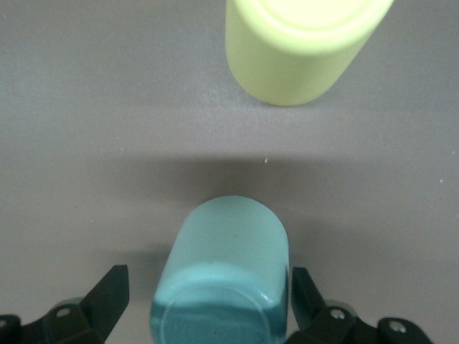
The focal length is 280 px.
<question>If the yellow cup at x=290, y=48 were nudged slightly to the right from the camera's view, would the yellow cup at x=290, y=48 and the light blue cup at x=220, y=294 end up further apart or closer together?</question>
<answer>further apart</answer>
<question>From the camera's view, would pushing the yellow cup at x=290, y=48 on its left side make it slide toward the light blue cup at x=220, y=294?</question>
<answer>no</answer>
